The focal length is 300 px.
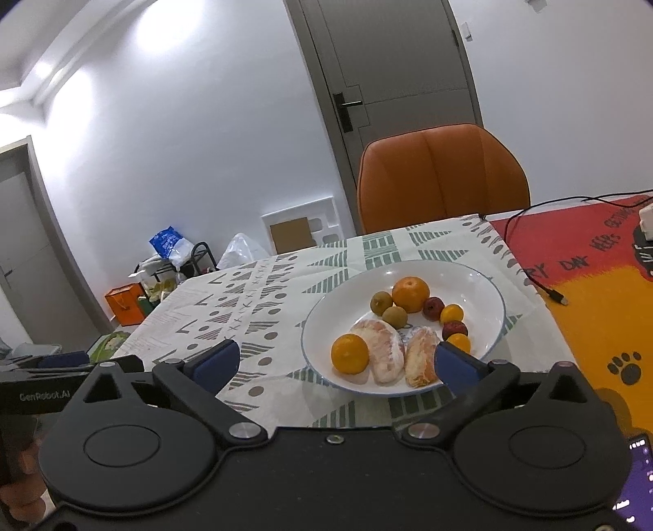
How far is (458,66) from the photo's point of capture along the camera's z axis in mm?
1340

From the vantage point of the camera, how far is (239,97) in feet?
5.064

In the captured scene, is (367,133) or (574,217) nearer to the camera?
(574,217)

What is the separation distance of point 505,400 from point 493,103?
5.475 ft

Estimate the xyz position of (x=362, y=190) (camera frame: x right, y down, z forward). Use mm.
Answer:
(68, -200, 749)

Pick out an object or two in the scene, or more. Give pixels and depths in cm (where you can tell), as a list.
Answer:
- black cable (531, 278)
- white plate (482, 286): 30.2 cm
- red-and-yellow mat (604, 286)

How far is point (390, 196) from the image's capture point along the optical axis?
2.490 ft

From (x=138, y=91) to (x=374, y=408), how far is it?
7.623 ft

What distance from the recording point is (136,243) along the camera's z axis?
2.072m

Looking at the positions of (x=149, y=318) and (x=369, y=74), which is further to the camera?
(x=369, y=74)

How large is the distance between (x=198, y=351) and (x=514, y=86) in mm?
1445

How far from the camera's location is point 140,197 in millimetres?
1896

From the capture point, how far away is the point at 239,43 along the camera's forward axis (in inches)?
54.21

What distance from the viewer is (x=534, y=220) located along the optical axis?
0.472 m

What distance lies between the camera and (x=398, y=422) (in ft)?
0.762

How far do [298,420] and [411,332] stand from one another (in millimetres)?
150

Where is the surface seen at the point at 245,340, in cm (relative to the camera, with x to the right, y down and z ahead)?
(-12.1, 9.4, 39.2)

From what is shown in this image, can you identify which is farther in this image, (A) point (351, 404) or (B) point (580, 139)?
(B) point (580, 139)
